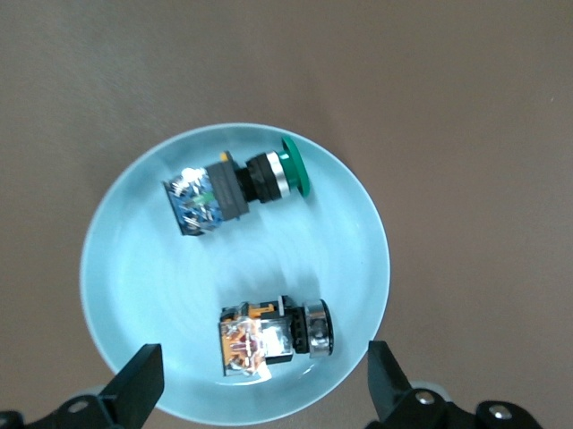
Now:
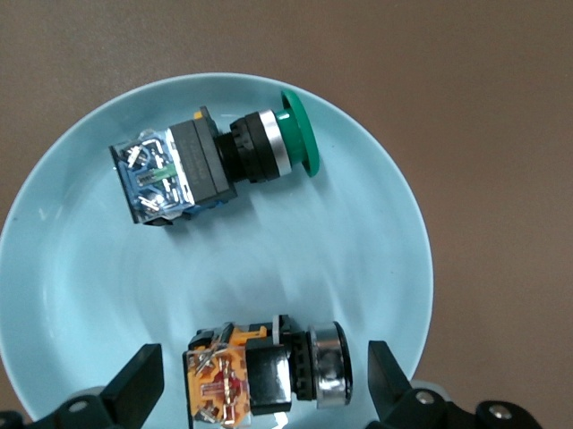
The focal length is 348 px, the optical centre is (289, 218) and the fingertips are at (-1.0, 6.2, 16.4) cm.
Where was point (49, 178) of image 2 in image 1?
[115, 203]
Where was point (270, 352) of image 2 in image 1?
[277, 321]
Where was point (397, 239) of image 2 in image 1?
[366, 239]
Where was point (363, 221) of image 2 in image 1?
[341, 227]
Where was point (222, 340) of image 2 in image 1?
[243, 314]
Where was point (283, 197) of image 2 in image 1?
[283, 210]
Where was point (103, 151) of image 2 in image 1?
[152, 181]
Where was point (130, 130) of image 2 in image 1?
[171, 163]
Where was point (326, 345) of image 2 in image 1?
[315, 315]
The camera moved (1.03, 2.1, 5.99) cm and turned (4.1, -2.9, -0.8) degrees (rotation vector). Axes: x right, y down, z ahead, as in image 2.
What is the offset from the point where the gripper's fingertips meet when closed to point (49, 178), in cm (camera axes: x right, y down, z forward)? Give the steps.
Match in image 1: (115, 203)
Lens distortion: small
Corrected for the turn = (115, 203) rotated by (-4.1, 2.9, 0.8) degrees = (137, 226)
Disparity in x = 137 - 49 = 88 px
Pixels from centre = 137 - 289 = -152 px
Depth = (focal length * move right - pixels from centre * move ahead) / disparity = (348 * 1.03 - (-152) * 5.99) / 88 = (358.44 - (-910.48)) / 88 = 1268.92 / 88 = 14.4 cm
Right of the camera = (x - centre x) * depth / focal length = (49 - 289) * 14.4 / 348 = -9.9 cm
Down from the camera = (y - centre y) * depth / focal length = (178 - 218) * 14.4 / 348 = -1.7 cm
Offset = (right, down, depth) - fingertips = (-9.9, -1.7, 14.4) - (-1.0, 6.2, 16.4) = (-8.9, -7.9, -2.0) cm
Between the fingers? no
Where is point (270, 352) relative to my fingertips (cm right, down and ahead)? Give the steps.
Match in image 1: (277, 321)
Lens distortion: small
Corrected for the turn = (277, 321) rotated by (-4.1, 2.9, 0.8) degrees = (293, 349)
Disparity in x = 293 - 270 = 23 px
Pixels from centre = 293 - 289 = 4 px
Depth = (focal length * move right - pixels from centre * move ahead) / disparity = (348 * 1.03 - 4 * 5.99) / 23 = (358.44 - 23.96) / 23 = 334.48 / 23 = 14.5 cm
Right of the camera = (x - centre x) * depth / focal length = (270 - 289) * 14.5 / 348 = -0.8 cm
Down from the camera = (y - centre y) * depth / focal length = (352 - 218) * 14.5 / 348 = 5.6 cm
Offset = (right, down, depth) - fingertips = (-0.8, 5.6, 14.5) - (-1.0, 6.2, 16.4) = (0.2, -0.6, -1.9) cm
Between the fingers? yes
